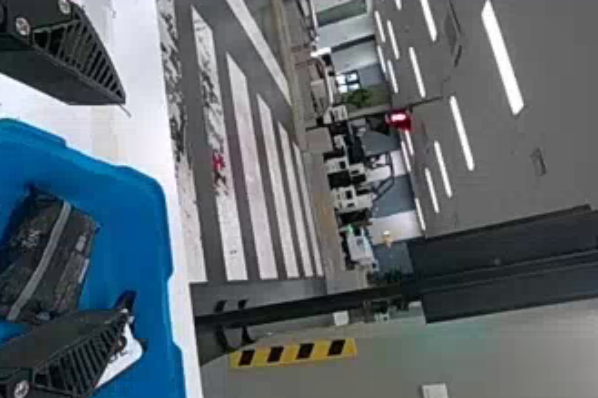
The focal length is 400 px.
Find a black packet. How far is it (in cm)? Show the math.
Pixel: (42, 257)
Endpoints: (24, 322), (57, 199)
Size in the image = sqrt((57 - 24)^2 + (322 - 199)^2) = 127 px
Real size: about 11.2 cm
Distance = focal length * real size / size in the image = 400 * 11.2 / 127 = 35.3 cm
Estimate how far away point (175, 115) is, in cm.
251.9
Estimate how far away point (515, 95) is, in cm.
402.7
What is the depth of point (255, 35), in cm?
546.4
